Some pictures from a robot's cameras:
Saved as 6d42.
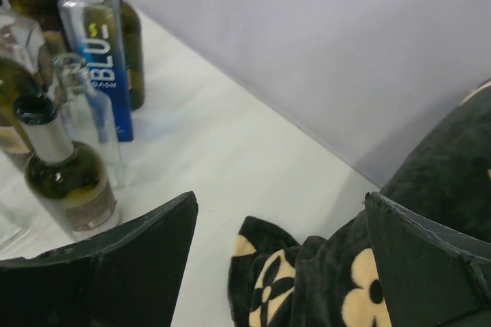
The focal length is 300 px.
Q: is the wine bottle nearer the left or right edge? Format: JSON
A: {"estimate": "left"}
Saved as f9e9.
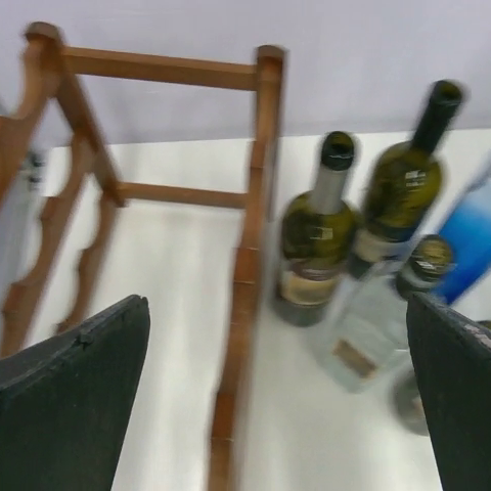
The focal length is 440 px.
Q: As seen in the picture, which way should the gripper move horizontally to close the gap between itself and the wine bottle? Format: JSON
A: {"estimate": "right"}
